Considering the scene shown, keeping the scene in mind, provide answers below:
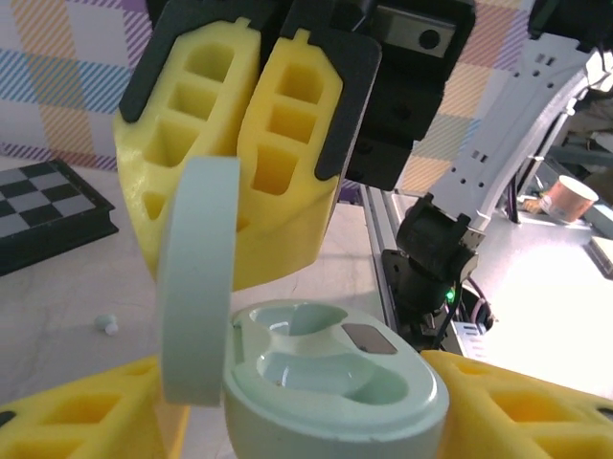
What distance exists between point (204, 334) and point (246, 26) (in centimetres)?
7.5

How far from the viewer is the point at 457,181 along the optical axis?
0.400 m

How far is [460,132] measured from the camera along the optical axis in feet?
2.276

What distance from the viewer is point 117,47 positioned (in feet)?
2.054

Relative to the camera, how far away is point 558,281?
594 millimetres

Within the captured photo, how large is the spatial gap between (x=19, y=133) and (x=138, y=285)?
497mm

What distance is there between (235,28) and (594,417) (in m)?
0.111

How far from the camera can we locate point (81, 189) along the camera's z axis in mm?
540

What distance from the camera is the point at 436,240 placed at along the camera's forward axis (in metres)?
0.405

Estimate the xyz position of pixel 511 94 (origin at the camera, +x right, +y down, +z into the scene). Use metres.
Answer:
(0.211, -0.137, 0.373)

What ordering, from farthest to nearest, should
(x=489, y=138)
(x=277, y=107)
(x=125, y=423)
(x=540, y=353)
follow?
1. (x=540, y=353)
2. (x=489, y=138)
3. (x=277, y=107)
4. (x=125, y=423)

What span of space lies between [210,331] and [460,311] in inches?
20.11

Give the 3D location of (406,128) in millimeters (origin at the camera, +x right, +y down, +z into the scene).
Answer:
(37, -36, 133)

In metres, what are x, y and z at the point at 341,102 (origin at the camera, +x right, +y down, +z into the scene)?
(0.009, -0.030, 0.088)

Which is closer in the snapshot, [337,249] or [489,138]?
[489,138]

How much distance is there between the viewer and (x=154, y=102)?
0.087 metres

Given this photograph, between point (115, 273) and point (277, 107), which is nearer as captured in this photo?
point (277, 107)

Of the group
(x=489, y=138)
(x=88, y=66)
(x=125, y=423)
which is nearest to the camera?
(x=125, y=423)

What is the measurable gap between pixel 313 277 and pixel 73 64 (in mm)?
556

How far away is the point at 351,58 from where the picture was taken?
0.091m

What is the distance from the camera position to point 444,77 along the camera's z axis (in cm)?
12.3

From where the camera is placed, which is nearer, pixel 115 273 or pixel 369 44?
pixel 369 44

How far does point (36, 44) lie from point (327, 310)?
30.12 inches
